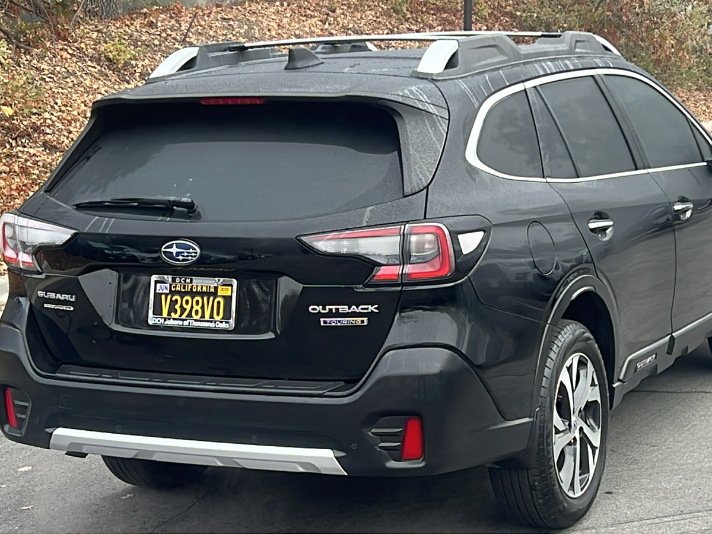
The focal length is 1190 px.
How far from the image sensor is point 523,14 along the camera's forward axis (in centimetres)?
2436

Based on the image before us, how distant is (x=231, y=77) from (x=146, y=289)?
0.89 metres

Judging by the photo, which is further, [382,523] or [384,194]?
[382,523]

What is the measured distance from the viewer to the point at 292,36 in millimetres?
20426

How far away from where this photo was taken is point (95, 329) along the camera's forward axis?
4130 mm

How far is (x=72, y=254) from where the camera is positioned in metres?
4.18

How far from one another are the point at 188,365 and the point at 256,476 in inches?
54.1

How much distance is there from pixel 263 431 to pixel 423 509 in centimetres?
115

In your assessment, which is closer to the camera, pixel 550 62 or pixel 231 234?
pixel 231 234

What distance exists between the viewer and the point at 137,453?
4.02 metres

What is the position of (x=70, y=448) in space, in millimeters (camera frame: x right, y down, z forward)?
(-983, 624, 4140)

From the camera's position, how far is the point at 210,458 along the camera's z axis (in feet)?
12.8

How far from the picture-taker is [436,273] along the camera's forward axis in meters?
3.79

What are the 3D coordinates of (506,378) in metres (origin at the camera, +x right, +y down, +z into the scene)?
(0.50, 0.37, 3.99)

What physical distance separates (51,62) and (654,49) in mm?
10754

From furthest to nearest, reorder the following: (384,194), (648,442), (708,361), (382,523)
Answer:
(708,361) → (648,442) → (382,523) → (384,194)

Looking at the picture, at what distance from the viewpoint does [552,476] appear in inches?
168

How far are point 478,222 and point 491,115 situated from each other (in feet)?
1.97

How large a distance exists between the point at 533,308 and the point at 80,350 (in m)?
1.58

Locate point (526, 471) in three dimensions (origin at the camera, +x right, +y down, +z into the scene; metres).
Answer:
(0.60, 0.72, 4.22)

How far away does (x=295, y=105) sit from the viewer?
412cm

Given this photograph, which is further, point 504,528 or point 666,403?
point 666,403

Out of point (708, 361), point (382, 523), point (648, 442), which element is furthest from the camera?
point (708, 361)
